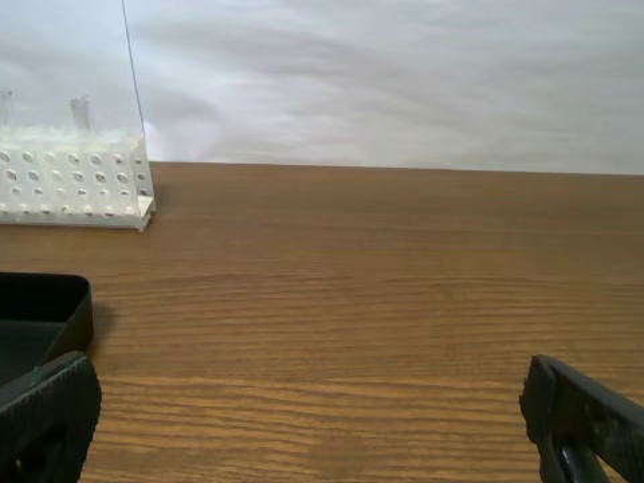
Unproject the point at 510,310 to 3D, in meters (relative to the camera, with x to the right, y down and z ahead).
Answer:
(0.163, 0.060, 0.385)

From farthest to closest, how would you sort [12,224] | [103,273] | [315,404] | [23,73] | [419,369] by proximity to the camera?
1. [23,73]
2. [12,224]
3. [103,273]
4. [419,369]
5. [315,404]

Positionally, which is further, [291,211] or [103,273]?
[291,211]

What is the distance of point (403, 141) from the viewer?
0.617 metres

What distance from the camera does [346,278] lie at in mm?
411

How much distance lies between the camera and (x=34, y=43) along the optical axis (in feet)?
1.749

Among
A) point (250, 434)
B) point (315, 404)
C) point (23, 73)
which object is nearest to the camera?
point (250, 434)

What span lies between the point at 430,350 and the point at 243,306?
0.510ft

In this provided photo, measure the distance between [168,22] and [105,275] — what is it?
1.071ft

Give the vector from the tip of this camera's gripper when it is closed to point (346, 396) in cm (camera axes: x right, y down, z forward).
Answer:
(1.9, 7.4, 20.0)

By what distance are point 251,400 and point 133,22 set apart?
47.8 centimetres

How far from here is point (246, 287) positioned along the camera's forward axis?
39.1 cm

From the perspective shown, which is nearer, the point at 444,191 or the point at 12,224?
the point at 12,224

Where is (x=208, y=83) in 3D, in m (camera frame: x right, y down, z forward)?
(-0.148, -0.205, 0.568)

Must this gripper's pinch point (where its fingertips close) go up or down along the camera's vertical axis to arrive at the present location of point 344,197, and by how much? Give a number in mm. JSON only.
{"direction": "up", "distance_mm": 85}

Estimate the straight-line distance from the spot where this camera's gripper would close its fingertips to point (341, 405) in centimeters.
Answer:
20.9

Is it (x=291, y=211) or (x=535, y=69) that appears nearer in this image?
(x=291, y=211)

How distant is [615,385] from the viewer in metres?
0.321

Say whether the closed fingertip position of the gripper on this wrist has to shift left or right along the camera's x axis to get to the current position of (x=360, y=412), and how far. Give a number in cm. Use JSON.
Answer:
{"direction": "right", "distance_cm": 2.8}

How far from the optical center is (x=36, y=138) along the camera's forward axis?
0.434m

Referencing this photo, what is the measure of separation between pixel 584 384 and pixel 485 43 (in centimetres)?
56.3

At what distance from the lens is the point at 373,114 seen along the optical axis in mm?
595

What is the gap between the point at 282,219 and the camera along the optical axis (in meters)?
0.499

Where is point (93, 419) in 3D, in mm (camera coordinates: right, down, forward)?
(-51, 40, 95)

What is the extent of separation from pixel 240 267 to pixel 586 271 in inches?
13.46

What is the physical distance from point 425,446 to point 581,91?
528 mm

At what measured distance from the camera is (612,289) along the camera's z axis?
41.9 cm
